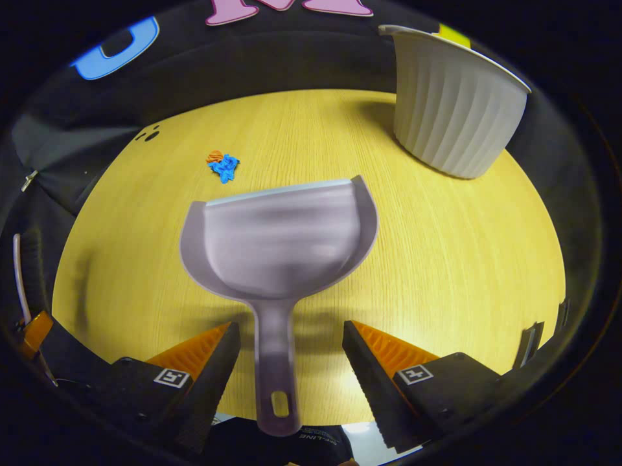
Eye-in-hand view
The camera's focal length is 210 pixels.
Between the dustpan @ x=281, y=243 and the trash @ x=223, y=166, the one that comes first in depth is the dustpan.
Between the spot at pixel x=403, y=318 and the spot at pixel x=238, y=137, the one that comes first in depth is the spot at pixel x=403, y=318.
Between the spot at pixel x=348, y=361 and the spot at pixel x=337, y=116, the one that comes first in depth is the spot at pixel x=348, y=361.
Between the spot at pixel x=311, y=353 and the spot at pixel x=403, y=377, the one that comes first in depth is the spot at pixel x=403, y=377.
